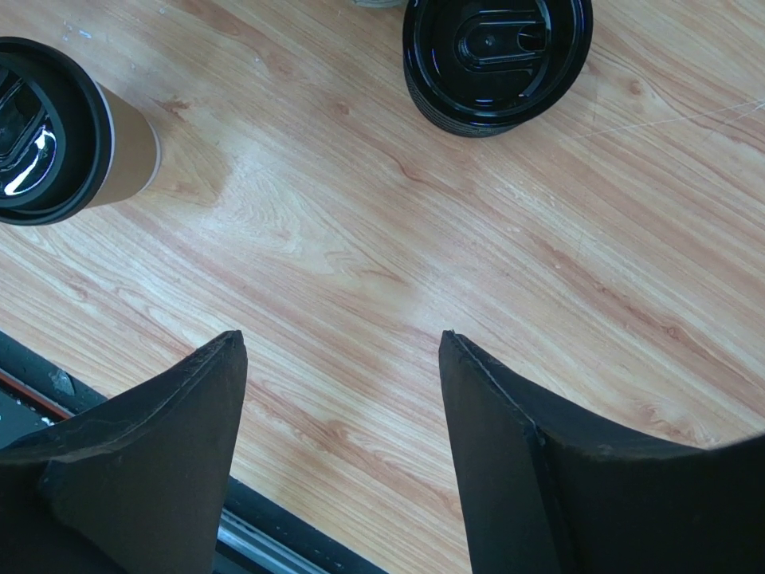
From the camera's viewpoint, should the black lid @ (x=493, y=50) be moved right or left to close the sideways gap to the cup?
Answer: left
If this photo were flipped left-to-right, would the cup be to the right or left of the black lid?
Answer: right
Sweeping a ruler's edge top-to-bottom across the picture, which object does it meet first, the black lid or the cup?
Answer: the black lid
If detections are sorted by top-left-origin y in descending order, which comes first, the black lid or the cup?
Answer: the cup
